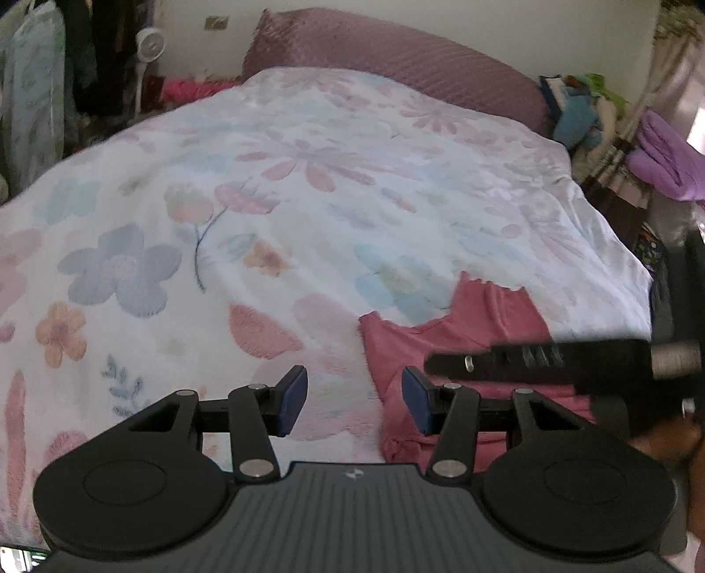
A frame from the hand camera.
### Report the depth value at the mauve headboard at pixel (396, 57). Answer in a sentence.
Seen from the camera, the mauve headboard at pixel (396, 57) lies at a depth of 143.1 cm.

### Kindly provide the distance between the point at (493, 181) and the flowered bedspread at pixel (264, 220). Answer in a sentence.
Between the point at (493, 181) and the flowered bedspread at pixel (264, 220), the distance is 81.7 cm.

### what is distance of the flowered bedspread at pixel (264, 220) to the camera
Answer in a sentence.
The estimated depth of the flowered bedspread at pixel (264, 220) from the camera is 48.3 cm.

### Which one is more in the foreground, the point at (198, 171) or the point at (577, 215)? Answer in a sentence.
From the camera's viewpoint, the closer of the point at (198, 171) and the point at (577, 215) is the point at (198, 171).

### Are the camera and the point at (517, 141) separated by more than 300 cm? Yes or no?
no

